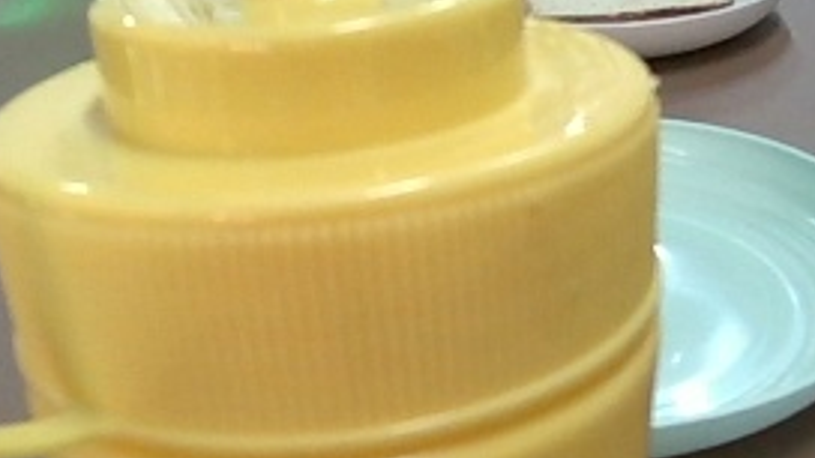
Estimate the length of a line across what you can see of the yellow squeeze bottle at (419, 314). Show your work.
True size ~ 5.1 cm
Edge pixels: (13, 314), (654, 314)
Size in the image = 654 - 13 = 641 px
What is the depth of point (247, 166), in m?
0.08
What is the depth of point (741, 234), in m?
0.40
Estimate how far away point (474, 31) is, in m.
0.09
